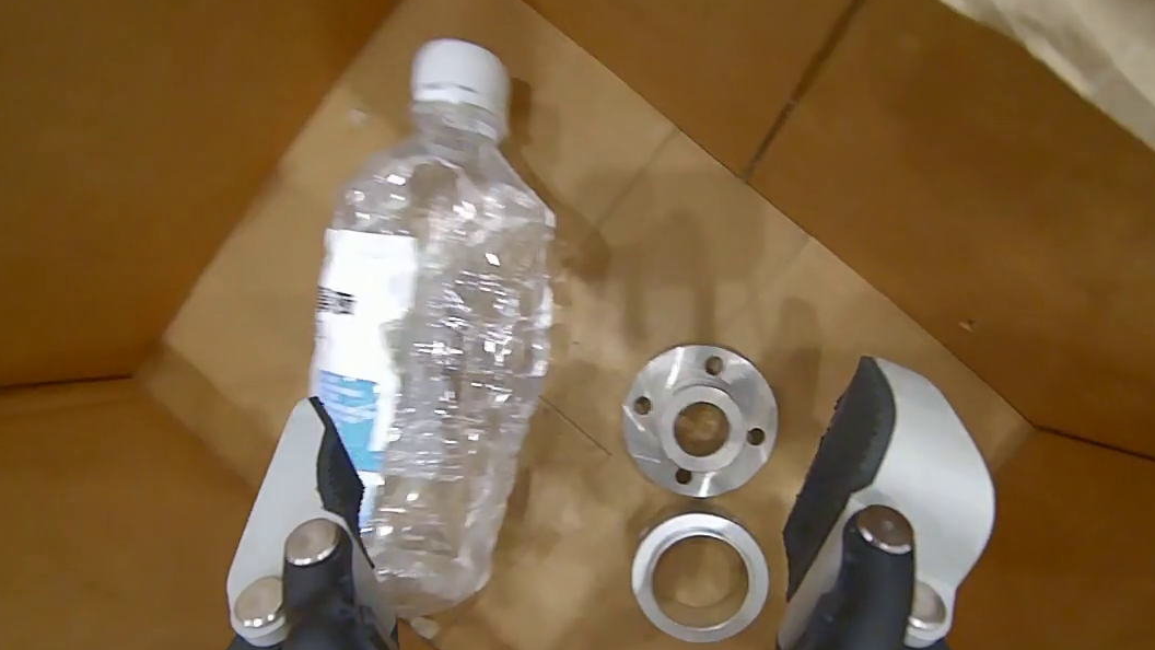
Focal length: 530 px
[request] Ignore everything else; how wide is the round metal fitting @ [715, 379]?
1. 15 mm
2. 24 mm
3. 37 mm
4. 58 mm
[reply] 4
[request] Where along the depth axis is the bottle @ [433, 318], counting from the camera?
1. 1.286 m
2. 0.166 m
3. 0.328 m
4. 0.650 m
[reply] 2
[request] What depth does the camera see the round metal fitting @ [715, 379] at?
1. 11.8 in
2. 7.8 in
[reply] 2
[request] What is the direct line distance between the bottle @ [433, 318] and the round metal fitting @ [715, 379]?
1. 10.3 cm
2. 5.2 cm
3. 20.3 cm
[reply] 1
